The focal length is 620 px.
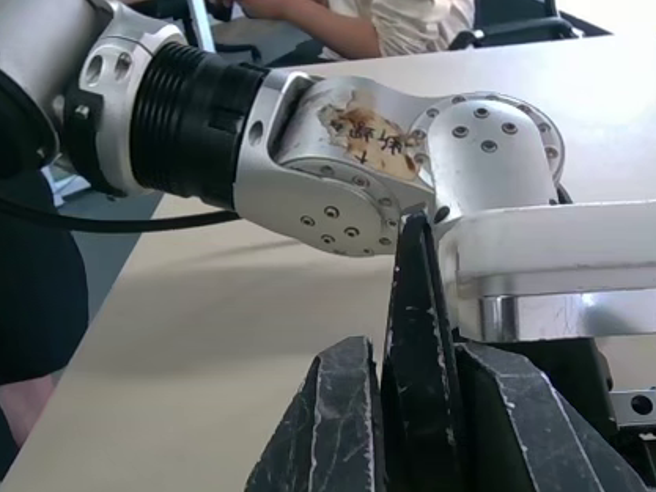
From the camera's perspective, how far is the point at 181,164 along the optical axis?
0.233 metres

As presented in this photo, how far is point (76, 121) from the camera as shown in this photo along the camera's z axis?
228 mm

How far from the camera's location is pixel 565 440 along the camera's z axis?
64 millimetres

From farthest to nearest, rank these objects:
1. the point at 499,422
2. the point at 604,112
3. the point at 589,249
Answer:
the point at 604,112 → the point at 589,249 → the point at 499,422

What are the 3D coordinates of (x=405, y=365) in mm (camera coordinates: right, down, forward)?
(10, 16, 79)

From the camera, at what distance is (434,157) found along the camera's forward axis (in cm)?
21.2

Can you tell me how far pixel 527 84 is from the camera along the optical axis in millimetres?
495

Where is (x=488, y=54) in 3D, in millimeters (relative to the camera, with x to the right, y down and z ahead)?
(150, -177, 571)

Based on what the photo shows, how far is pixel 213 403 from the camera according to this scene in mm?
243

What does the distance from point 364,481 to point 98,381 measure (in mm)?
228

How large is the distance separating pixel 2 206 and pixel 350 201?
145mm

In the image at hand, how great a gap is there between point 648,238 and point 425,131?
122 millimetres

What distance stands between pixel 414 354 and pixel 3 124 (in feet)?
0.621

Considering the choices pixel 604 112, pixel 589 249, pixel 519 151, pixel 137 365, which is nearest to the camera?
pixel 589 249

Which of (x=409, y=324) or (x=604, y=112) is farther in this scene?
(x=604, y=112)

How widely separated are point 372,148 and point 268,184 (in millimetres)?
40

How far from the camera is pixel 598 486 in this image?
0.059 metres

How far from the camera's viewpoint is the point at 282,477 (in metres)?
0.063

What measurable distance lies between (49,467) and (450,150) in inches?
7.25

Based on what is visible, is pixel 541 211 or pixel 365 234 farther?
pixel 365 234

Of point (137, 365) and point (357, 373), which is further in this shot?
point (137, 365)

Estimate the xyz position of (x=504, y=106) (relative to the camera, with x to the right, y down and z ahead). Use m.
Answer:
(0.062, -0.049, 0.213)

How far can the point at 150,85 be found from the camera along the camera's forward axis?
0.742ft
